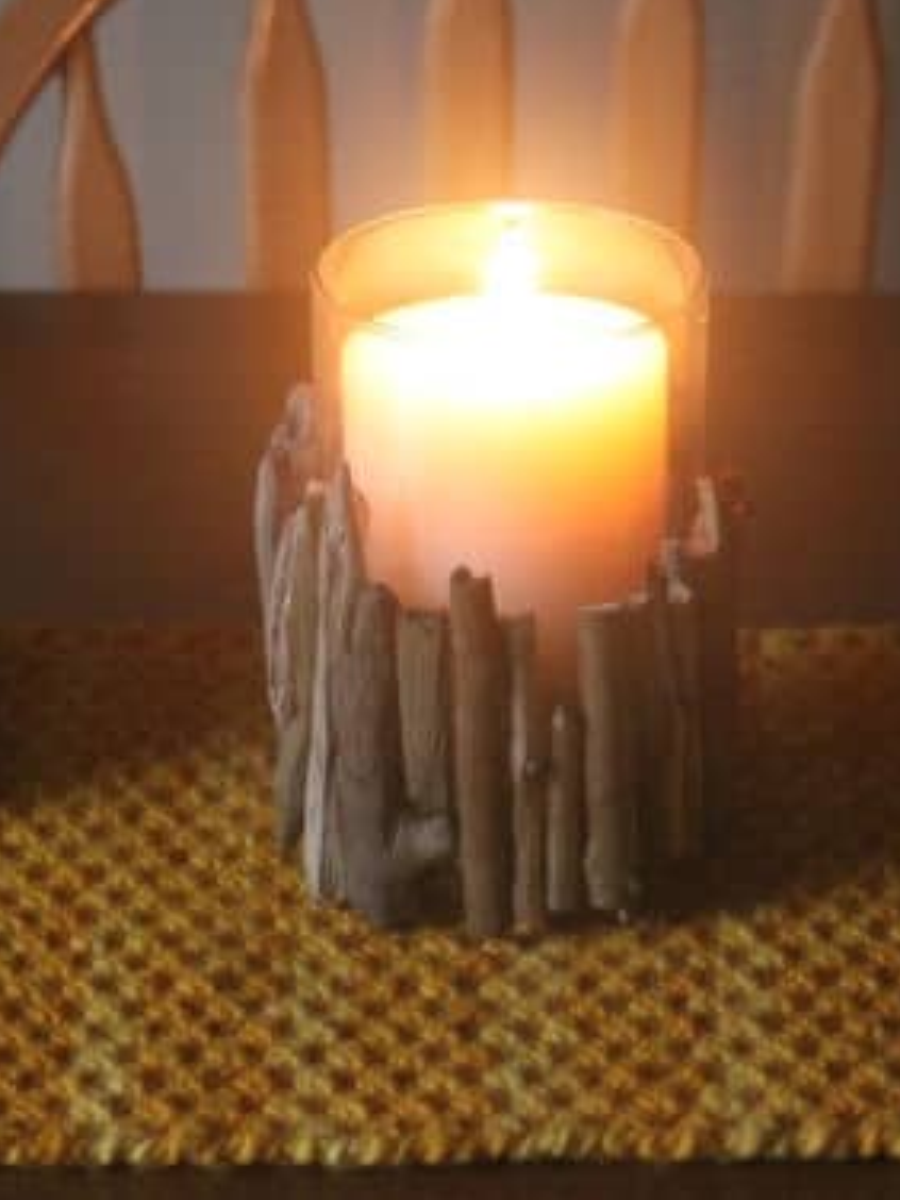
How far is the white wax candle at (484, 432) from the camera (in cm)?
114.1
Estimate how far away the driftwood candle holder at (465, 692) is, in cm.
113.8
